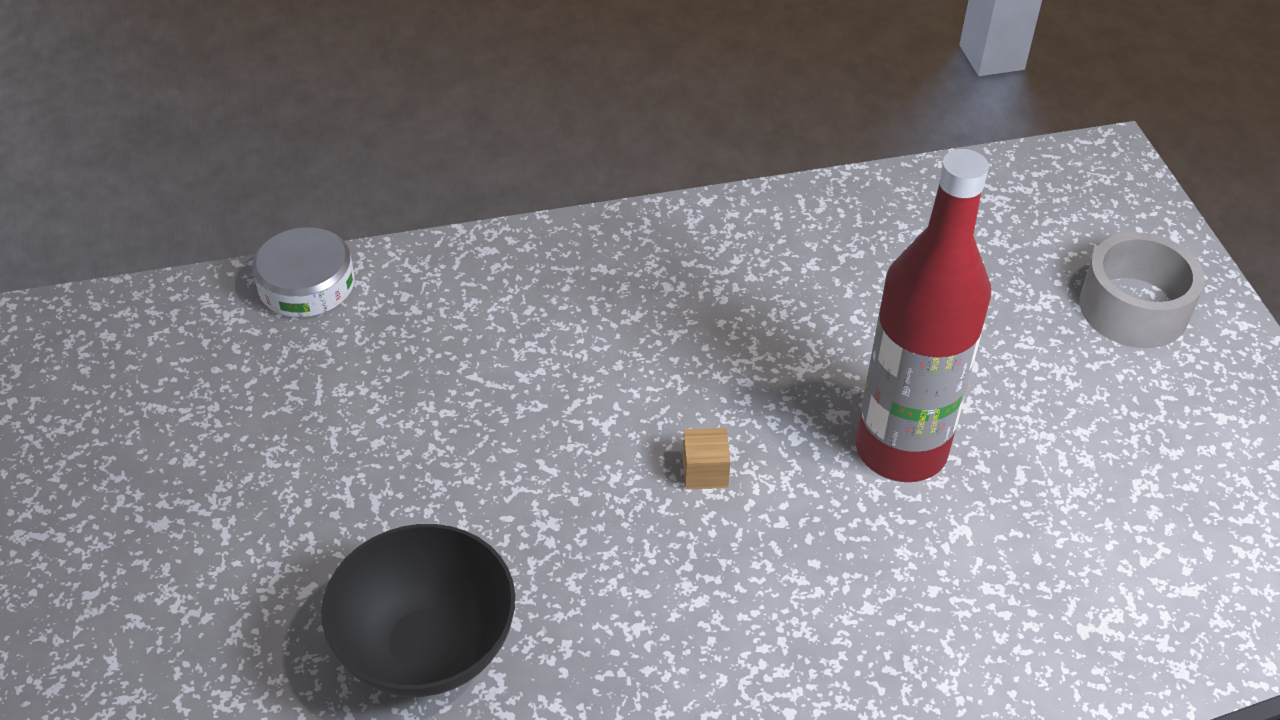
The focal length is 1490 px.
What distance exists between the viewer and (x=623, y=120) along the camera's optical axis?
268.1 cm

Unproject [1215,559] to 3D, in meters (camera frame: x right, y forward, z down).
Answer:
(0.441, 1.145, 0.153)

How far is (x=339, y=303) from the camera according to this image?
4.297 feet

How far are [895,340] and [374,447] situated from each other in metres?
0.428

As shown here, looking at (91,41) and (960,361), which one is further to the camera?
(91,41)

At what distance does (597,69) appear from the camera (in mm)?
2778

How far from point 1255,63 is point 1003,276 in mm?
1748

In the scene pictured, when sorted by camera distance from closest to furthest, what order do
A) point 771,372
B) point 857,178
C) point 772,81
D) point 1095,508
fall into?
point 1095,508 < point 771,372 < point 857,178 < point 772,81

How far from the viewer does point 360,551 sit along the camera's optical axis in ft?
3.549

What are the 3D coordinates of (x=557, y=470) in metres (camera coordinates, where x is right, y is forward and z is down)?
(-0.066, 1.197, 0.089)

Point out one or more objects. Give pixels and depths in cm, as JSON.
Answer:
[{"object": "can", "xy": [303, 272], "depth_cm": 129.3}, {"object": "bowl", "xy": [419, 609], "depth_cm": 110.5}]

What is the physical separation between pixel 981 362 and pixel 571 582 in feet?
1.346

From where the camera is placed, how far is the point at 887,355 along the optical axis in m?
1.104

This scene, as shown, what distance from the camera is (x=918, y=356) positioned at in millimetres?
1082

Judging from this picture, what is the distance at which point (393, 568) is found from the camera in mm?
1104

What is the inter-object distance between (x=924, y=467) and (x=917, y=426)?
5.5 centimetres

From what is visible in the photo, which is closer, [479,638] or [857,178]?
[479,638]

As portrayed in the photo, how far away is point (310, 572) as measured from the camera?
1.131 m
